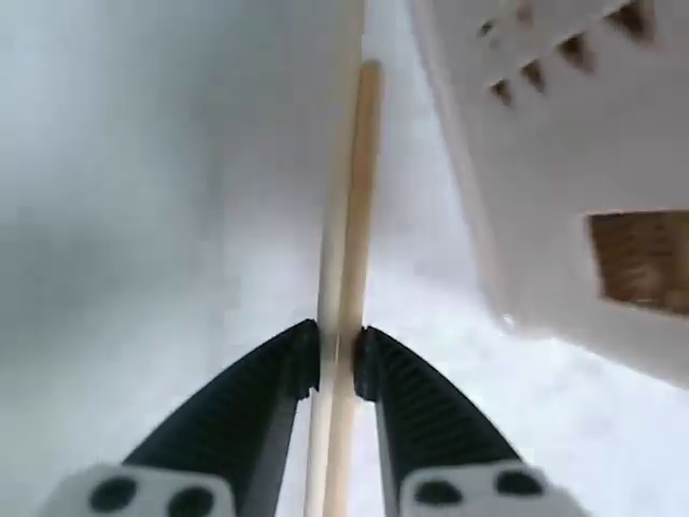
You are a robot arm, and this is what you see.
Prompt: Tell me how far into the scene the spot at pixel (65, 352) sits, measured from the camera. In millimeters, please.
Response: 152 mm, roughly.

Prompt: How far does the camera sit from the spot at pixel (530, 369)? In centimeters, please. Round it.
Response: 18 cm, roughly.

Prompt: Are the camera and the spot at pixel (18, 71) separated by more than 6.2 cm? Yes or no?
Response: Yes

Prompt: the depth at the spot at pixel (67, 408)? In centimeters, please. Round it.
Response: It's about 15 cm away.

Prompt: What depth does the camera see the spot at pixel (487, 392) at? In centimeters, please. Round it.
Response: 18 cm.

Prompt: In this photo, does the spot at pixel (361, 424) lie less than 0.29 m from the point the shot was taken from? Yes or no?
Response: Yes

